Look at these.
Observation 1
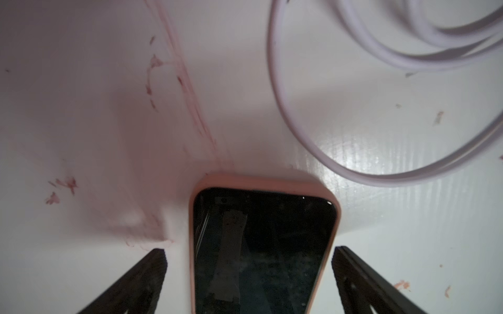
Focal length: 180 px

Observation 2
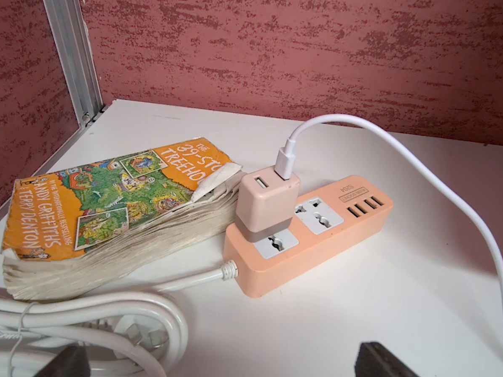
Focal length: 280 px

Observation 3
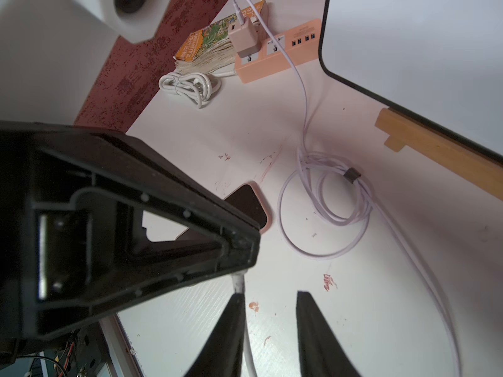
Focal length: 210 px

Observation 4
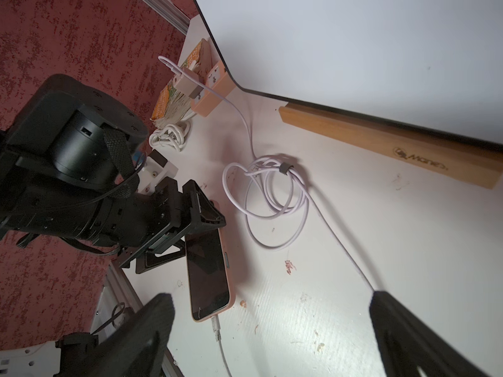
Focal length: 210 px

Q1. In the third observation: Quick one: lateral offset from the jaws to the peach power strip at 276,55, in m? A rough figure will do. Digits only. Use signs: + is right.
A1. 0.01

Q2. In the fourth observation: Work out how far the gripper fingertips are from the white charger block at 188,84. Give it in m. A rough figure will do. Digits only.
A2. 0.43

